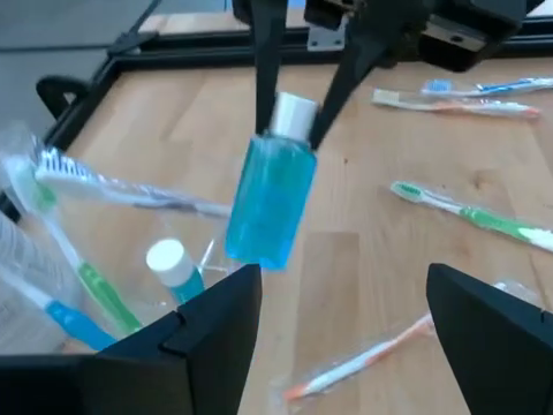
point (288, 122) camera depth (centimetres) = 17.8
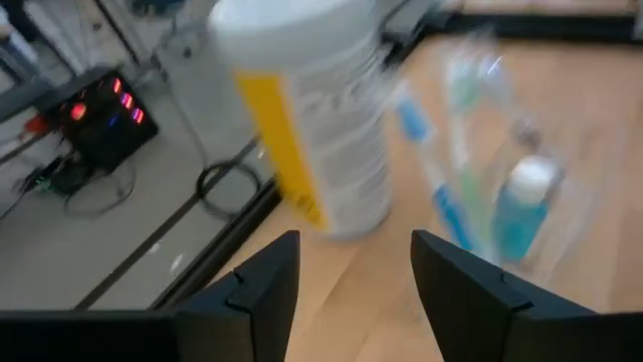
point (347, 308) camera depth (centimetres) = 27.5
